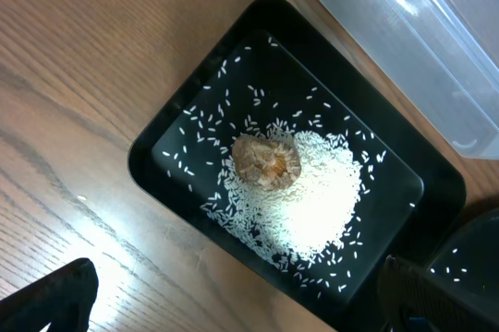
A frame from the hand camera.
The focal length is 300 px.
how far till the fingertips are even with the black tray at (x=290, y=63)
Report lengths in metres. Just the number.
0.23
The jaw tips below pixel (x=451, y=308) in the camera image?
no
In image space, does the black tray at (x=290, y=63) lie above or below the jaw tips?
above
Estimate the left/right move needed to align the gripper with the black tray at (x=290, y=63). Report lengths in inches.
right by 2
